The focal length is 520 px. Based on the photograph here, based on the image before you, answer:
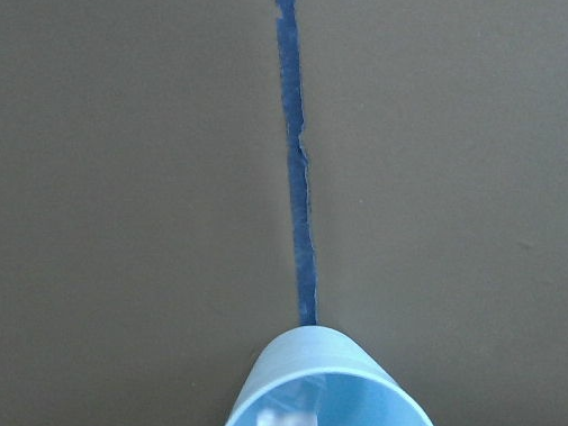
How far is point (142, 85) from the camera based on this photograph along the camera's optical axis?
24.0 centimetres

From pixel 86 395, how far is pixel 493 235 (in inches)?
8.23

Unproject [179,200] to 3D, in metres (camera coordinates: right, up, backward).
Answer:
(-0.049, 0.006, -0.245)

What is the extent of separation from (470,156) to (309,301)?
10.3cm

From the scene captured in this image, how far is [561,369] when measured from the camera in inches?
9.98

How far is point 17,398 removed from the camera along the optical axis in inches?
9.87

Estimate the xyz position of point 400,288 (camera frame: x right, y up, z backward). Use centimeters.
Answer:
(5.6, -3.6, -25.0)

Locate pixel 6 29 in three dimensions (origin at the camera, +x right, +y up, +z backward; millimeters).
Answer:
(-128, 84, -237)

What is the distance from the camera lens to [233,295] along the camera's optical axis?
249 mm

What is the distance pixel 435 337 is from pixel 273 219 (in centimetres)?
9.7

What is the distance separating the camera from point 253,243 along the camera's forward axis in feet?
0.810

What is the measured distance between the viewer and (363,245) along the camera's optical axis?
248mm

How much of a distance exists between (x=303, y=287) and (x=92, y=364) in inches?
4.21

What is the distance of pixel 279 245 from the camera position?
247 millimetres

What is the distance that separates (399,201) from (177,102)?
114 millimetres

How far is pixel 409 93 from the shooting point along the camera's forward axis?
0.796 ft

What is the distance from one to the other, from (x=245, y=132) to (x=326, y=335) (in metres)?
0.100

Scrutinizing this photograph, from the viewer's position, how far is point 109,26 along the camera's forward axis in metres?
0.238
